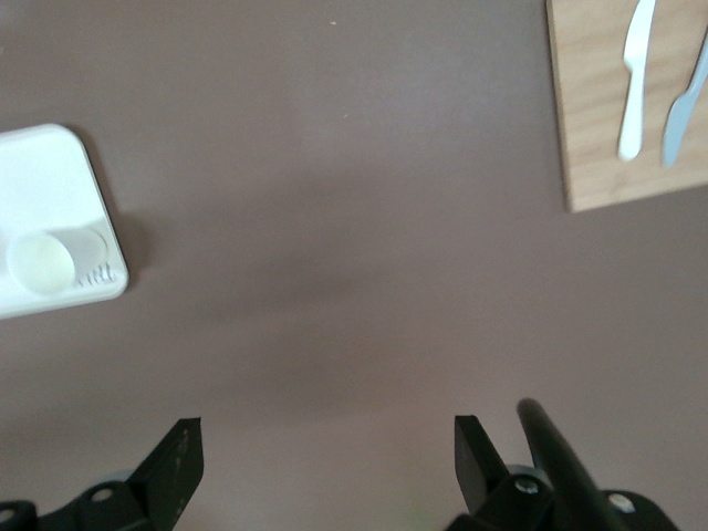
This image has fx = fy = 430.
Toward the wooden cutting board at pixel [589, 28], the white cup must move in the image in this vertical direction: up.
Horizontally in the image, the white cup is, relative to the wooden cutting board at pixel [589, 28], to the left.
